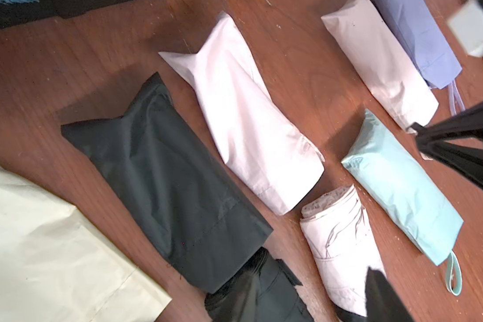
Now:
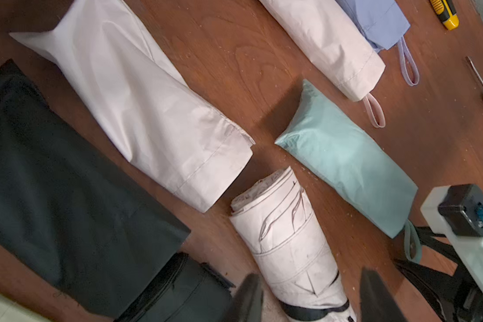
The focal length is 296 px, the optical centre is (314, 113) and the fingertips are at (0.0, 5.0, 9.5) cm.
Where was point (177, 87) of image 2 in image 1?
[271, 106]
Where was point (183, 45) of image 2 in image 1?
[271, 70]
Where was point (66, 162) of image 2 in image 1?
[189, 158]
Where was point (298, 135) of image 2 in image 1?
[362, 158]
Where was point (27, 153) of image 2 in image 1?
[161, 148]
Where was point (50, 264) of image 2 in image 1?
[165, 240]
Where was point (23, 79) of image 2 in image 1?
[163, 88]
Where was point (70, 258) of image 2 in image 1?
[181, 237]
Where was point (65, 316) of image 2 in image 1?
[168, 286]
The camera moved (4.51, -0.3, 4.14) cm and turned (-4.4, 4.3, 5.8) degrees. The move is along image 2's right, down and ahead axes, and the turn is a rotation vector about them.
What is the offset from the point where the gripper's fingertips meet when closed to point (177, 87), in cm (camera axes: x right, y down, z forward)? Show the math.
Match in image 1: (271, 106)
Lens distortion: small
Without the rotation = (271, 106) rotated by (4.4, -4.3, -5.8) degrees = (246, 89)
Shift in x = 246 - 177 = 69 px
Pixels from centre = 246 - 314 = -68 px
Depth = (focal length × move right - pixels from centre × move ahead) / shift = (296 × 4.51 - (-68) × 4.14) / 69 = (1334.96 - (-281.52)) / 69 = 1616.48 / 69 = 23.4 cm
Right of the camera = (x - centre x) × depth / focal length = (177 - 314) × 23.4 / 296 = -10.8 cm
Down from the camera = (y - centre y) × depth / focal length = (87 - 113) × 23.4 / 296 = -2.1 cm
Offset = (right, down, depth) - fingertips = (-10.8, -2.1, 23.4) - (0.0, 5.0, 9.5) = (-10.8, -7.1, 13.9) cm
Between the fingers? no
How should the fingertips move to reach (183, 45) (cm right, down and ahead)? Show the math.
Match in image 1: (271, 70)
Lens distortion: small
Without the rotation = (271, 70) rotated by (4.4, -4.3, -5.8) degrees = (242, 52)
Shift in x = 242 - 183 = 59 px
Pixels from centre = 242 - 314 = -72 px
Depth = (focal length × move right - pixels from centre × move ahead) / shift = (296 × 4.51 - (-72) × 4.14) / 59 = (1334.96 - (-298.08)) / 59 = 1633.04 / 59 = 27.7 cm
Right of the camera ≈ -12.2 cm
Down from the camera ≈ -5.9 cm
Offset = (right, down, depth) - fingertips = (-12.2, -5.9, 27.7) - (0.0, 5.0, 9.5) = (-12.2, -10.9, 18.2) cm
Between the fingers? no
